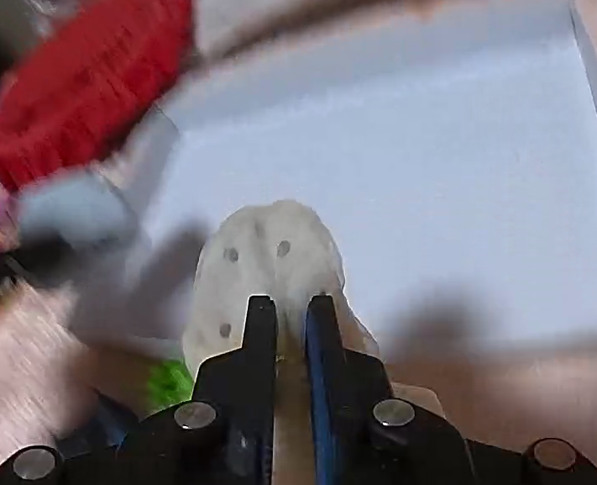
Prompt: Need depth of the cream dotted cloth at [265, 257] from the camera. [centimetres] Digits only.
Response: 14.2

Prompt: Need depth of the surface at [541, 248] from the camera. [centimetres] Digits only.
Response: 22.5

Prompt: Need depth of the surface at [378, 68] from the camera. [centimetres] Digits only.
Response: 34.2

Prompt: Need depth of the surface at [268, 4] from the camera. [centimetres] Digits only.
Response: 41.3

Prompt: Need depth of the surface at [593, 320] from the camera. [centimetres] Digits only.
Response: 19.4

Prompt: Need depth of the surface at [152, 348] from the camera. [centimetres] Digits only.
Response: 30.1

